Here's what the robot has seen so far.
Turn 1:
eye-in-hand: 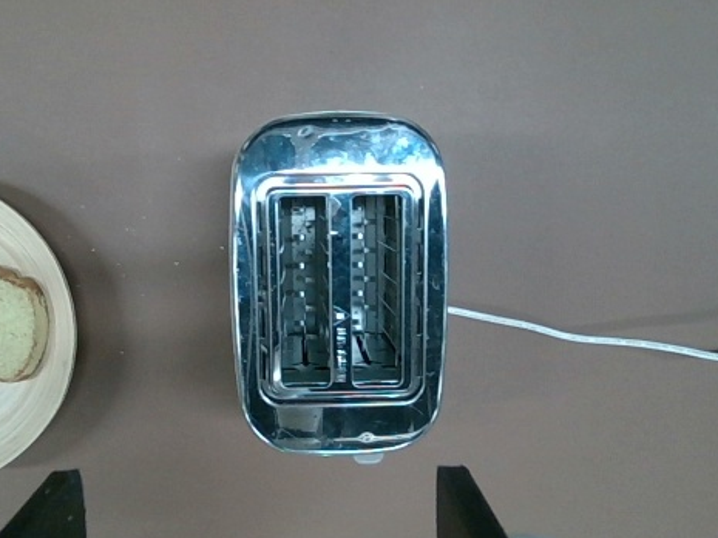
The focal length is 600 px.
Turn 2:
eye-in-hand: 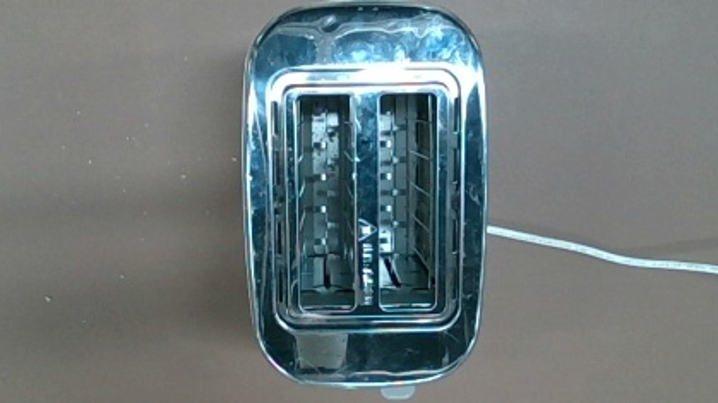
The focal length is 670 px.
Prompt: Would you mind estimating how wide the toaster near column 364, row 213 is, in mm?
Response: 155 mm

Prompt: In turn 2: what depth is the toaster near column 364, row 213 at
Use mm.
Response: 424 mm

